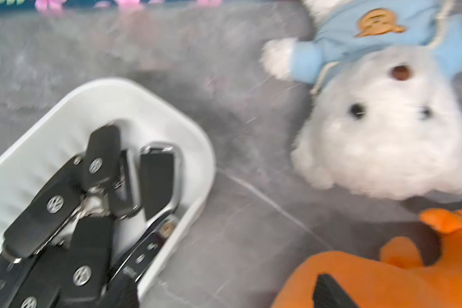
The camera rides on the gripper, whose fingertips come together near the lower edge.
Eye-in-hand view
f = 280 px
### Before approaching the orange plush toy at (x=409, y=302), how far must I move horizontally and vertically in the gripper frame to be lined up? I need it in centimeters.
right: 11.3 cm; down: 6.9 cm

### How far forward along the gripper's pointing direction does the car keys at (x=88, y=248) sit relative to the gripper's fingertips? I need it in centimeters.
10.9 cm

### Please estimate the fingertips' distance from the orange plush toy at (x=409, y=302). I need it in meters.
0.140 m

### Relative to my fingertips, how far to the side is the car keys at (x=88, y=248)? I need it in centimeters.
left: 11.1 cm

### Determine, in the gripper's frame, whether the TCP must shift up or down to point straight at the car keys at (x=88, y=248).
down

